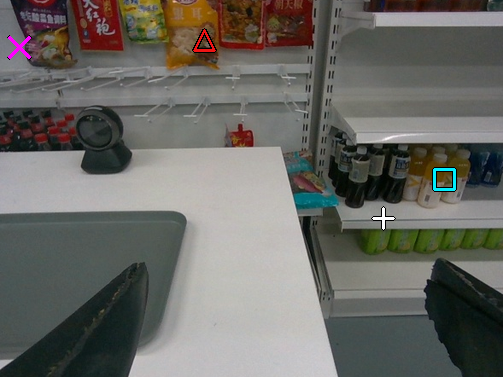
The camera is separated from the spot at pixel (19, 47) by 110.3 centimeters.
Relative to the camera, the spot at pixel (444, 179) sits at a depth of 107.0 centimeters.
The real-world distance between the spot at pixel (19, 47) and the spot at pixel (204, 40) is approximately 60.6 centimeters.
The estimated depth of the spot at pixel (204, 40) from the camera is 106.2 centimeters.
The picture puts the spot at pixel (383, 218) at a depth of 108.5 centimeters.
